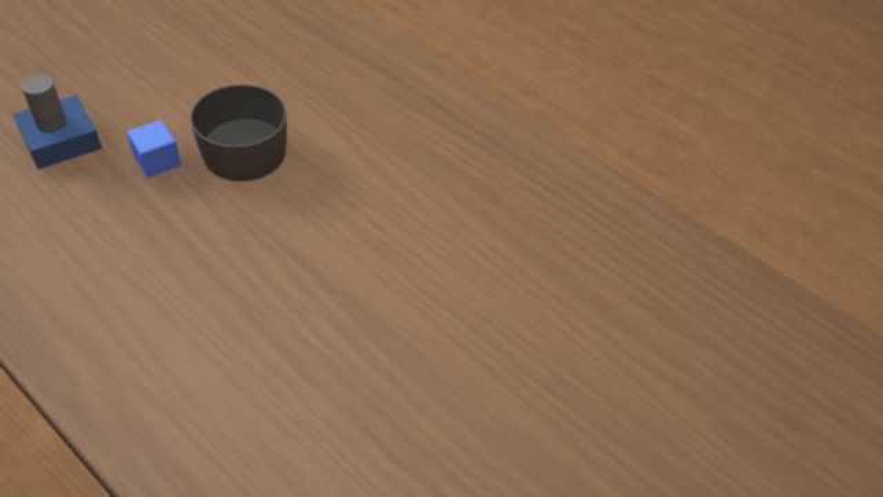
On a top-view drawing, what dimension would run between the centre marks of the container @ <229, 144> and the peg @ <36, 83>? 178 mm
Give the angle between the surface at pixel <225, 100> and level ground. 87 deg
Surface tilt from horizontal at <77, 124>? 0 deg
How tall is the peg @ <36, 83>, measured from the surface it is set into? 47 mm
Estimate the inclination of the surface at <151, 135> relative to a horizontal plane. 0 deg
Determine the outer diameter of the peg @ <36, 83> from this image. 27 mm
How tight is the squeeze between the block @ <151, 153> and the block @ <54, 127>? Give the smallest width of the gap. 34 mm
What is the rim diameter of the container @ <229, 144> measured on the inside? 85 mm
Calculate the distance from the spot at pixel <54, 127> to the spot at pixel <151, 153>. 99 mm
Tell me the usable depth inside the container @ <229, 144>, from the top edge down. 40 mm
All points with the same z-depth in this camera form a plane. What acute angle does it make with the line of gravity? 50 deg
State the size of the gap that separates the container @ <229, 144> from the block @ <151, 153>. 17 mm
